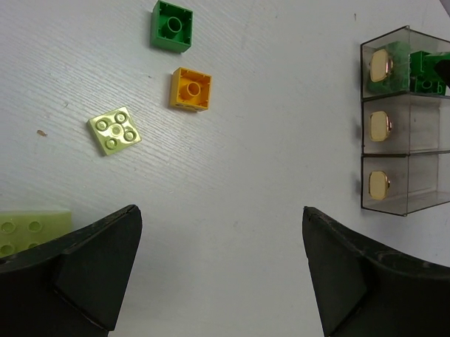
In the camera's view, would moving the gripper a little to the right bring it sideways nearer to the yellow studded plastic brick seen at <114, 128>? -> No.
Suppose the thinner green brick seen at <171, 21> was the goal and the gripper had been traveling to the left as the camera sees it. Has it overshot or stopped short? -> Stopped short.
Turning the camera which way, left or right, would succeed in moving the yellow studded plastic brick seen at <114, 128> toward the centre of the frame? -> Left.
